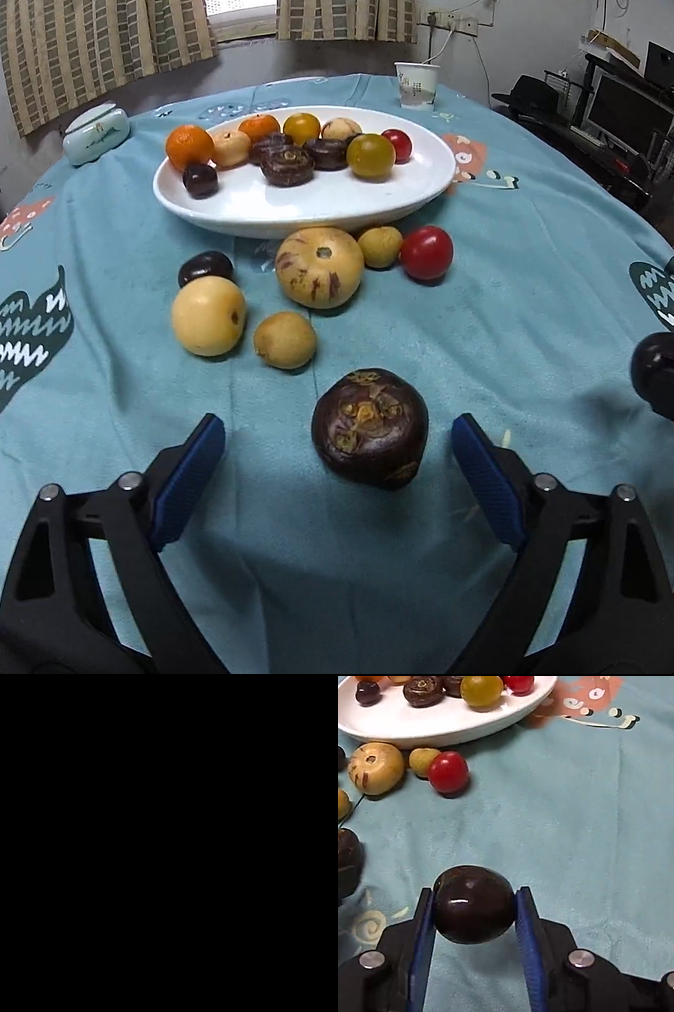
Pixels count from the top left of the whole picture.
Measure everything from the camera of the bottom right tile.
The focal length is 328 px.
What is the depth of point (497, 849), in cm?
20.8
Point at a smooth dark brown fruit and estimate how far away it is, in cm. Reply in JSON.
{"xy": [473, 905], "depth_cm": 10.7}
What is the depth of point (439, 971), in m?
0.155
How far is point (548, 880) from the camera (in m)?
0.186
